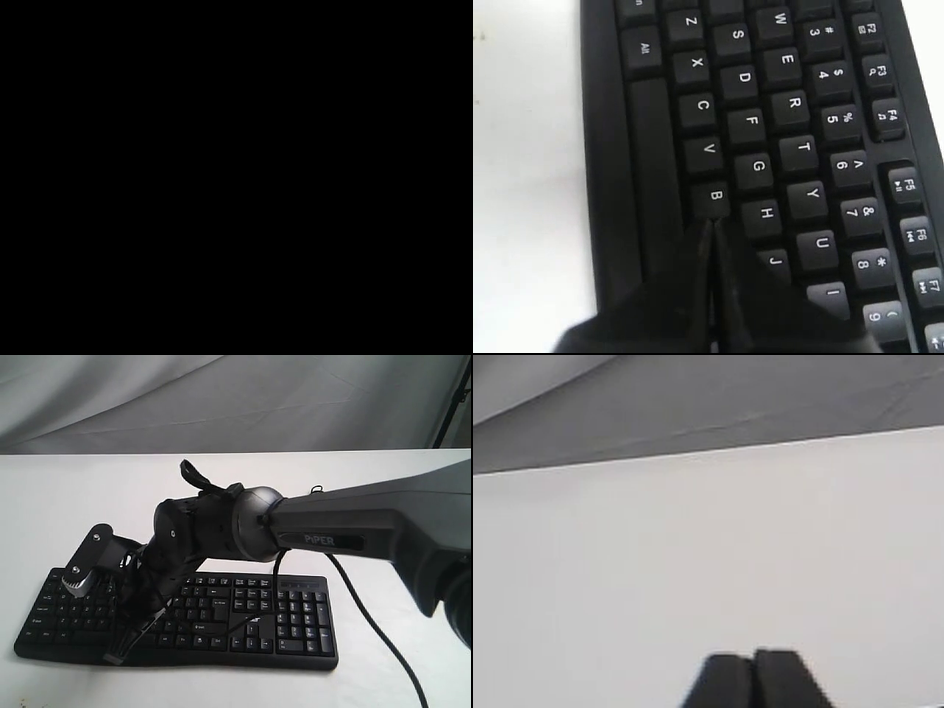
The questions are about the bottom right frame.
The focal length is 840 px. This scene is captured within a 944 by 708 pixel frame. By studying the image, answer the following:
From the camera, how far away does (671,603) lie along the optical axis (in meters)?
0.480

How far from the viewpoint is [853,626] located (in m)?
0.450

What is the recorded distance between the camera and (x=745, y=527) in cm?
53.9

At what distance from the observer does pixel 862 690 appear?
40.9cm

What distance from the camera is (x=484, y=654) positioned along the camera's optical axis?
17.94 inches

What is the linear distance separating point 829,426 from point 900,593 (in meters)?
0.603

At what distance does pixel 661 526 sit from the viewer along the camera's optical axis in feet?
1.800

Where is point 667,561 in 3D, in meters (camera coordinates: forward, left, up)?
(0.515, 0.024, -0.018)

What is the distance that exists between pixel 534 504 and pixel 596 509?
4.5cm

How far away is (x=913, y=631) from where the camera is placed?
44.2cm

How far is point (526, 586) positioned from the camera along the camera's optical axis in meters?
0.505

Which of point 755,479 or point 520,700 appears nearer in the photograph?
point 520,700

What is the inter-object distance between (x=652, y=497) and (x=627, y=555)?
0.069 meters

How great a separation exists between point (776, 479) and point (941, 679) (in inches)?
8.56

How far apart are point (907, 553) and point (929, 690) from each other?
115 millimetres

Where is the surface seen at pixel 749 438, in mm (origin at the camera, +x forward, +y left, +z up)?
(1038, -50, 114)

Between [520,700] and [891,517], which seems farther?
[891,517]

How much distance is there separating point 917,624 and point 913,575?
4.4 cm

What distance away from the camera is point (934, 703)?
398 millimetres

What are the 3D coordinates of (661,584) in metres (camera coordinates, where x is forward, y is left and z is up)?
(0.496, 0.028, -0.031)
